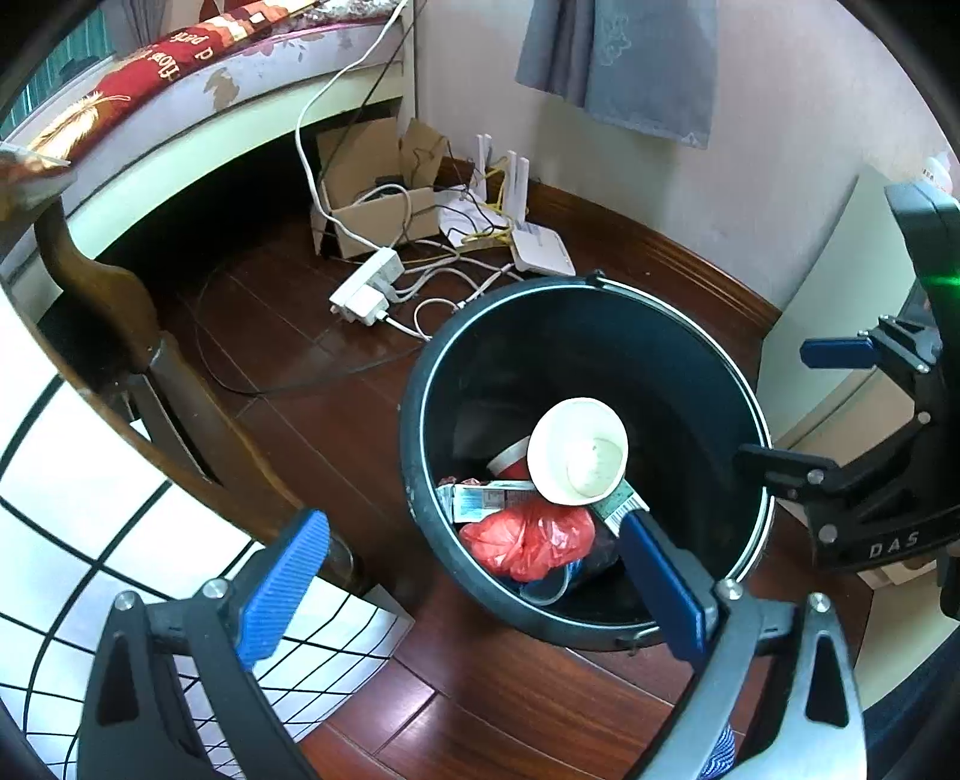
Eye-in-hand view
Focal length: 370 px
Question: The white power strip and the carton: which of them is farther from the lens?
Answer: The white power strip.

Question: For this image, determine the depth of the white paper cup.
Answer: 24.4 centimeters.

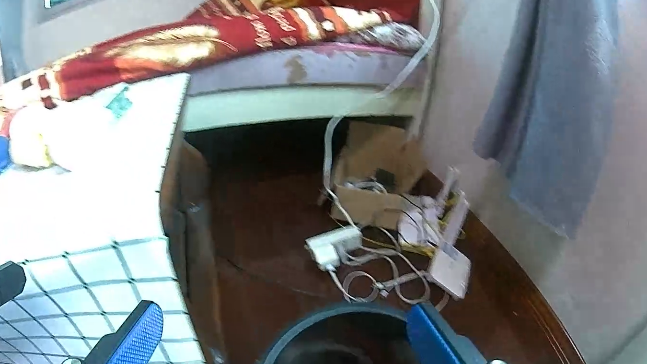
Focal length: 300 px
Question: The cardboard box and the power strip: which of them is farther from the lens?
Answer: The cardboard box.

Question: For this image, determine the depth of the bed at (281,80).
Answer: 70.9 centimeters.

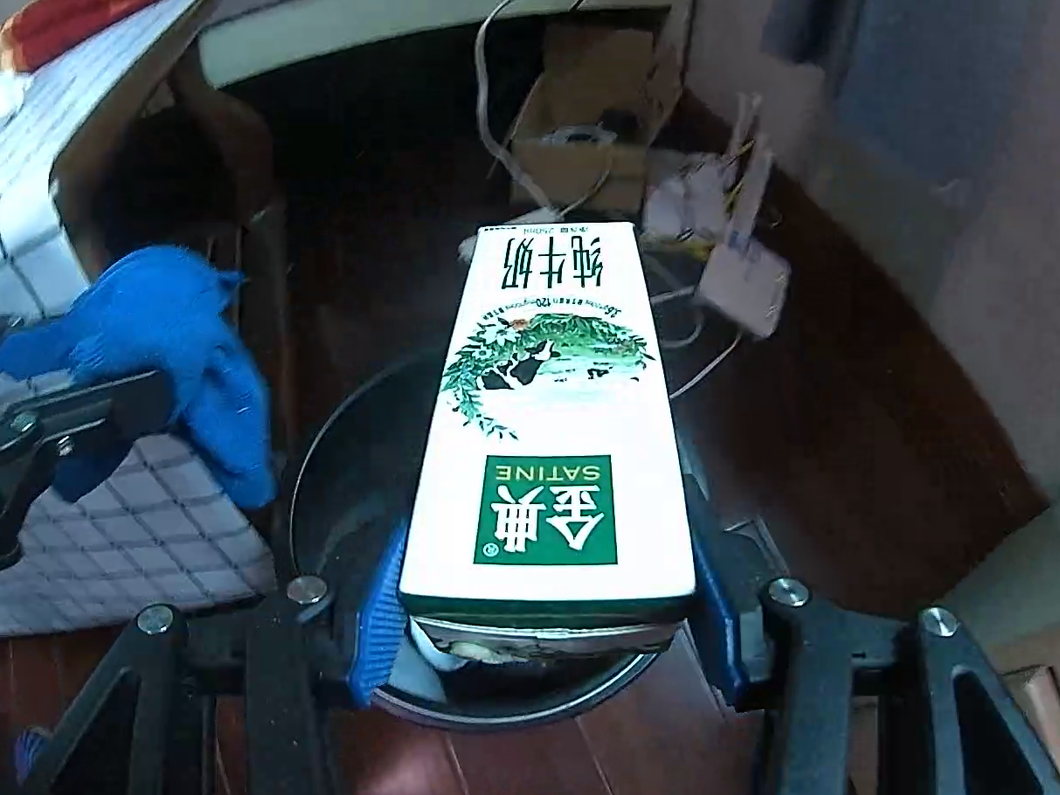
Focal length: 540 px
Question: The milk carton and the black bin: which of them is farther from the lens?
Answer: The black bin.

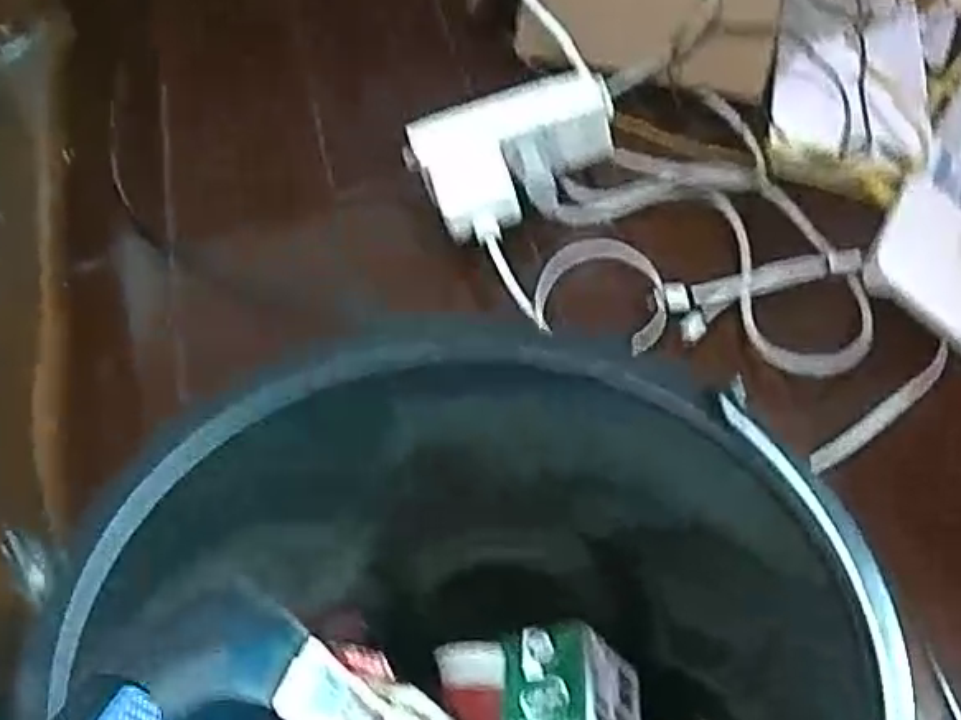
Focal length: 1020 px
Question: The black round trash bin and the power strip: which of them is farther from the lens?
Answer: The power strip.

